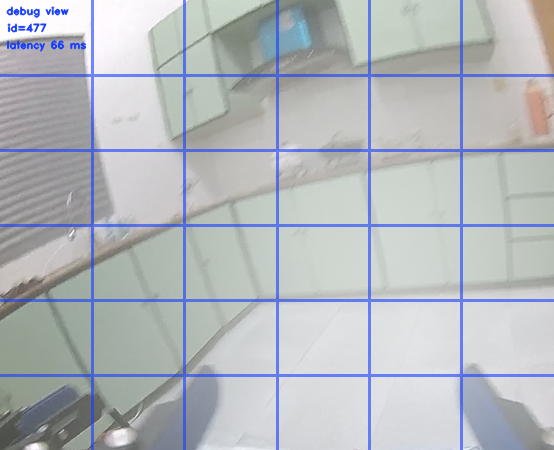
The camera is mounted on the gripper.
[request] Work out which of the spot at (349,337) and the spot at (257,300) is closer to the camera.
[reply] the spot at (349,337)
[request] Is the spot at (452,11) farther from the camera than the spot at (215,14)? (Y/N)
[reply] N
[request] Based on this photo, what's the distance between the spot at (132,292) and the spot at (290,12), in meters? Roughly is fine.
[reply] ~2.0 m
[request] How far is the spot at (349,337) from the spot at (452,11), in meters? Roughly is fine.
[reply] ~1.8 m
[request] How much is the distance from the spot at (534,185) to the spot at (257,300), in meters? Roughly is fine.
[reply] ~2.0 m
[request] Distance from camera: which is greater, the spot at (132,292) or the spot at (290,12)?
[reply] the spot at (290,12)
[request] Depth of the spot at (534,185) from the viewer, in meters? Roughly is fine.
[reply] ~1.3 m
